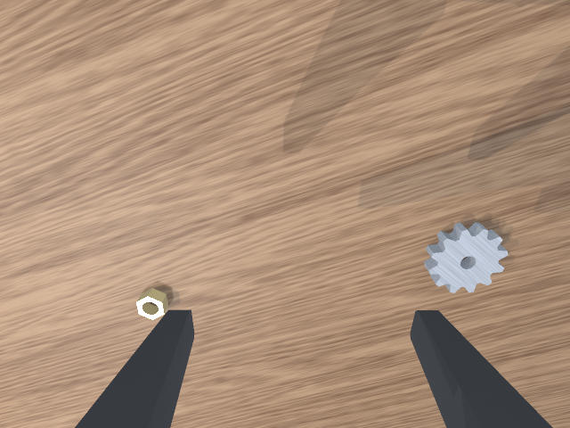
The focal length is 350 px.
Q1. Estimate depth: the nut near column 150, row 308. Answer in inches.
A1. 8.7 in.

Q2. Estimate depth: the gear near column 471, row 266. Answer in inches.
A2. 7.9 in.

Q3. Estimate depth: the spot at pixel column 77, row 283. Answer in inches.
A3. 8.6 in.

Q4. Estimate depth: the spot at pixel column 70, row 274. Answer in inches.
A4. 8.5 in.

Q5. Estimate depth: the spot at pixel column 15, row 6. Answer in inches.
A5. 6.1 in.

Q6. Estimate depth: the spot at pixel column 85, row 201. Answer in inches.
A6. 7.7 in.

